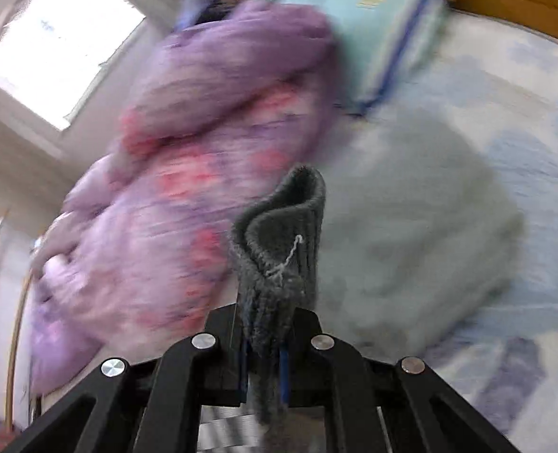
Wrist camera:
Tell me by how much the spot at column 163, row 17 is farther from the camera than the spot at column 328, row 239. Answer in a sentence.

The gap is 152.6 cm.

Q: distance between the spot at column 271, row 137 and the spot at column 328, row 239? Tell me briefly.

roughly 18.5 cm

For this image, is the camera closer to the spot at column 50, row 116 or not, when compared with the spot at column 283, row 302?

nope

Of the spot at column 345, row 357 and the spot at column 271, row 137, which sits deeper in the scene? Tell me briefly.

Farther: the spot at column 271, row 137

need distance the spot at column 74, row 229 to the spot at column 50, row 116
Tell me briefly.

Best guess: 198.6 cm.

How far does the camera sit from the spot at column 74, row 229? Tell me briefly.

Somewhere near 108.1 cm.

